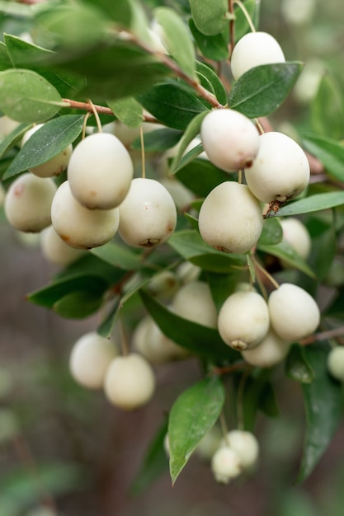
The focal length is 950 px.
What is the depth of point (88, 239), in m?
0.153
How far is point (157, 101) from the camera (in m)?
0.164
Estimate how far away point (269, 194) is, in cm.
15.3
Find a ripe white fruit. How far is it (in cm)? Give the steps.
Pixel: (100, 171)
Edges: (98, 208), (101, 133)
Apparent size = √((101 - 98)² + (208 - 133)²) = 75 px
Actual size ≈ 1.1 cm
Distance = focal length · actual size / apparent size = 950 · 1.1 / 75 = 13.9 cm
